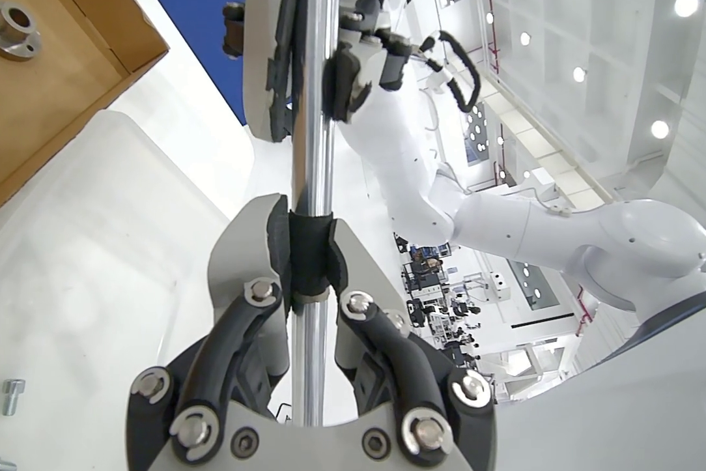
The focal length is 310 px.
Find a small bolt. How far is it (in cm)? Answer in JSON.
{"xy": [13, 396], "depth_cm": 18.6}
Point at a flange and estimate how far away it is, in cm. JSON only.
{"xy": [6, 28], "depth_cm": 23.7}
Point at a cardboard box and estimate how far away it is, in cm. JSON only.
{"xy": [68, 25], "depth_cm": 32.0}
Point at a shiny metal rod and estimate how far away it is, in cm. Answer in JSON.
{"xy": [316, 176], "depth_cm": 12.1}
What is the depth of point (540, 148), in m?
5.657
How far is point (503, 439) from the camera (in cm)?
32.5
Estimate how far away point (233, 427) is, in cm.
6.1
